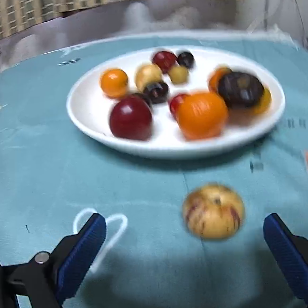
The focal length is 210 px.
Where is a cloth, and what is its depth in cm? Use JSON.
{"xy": [14, 179], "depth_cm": 16.0}
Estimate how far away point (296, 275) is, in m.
0.068
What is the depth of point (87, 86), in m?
0.242
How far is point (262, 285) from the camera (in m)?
0.107
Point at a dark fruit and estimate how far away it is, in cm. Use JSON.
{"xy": [240, 89], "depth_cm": 17.4}
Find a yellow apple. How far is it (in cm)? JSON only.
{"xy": [213, 211], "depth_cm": 12.1}
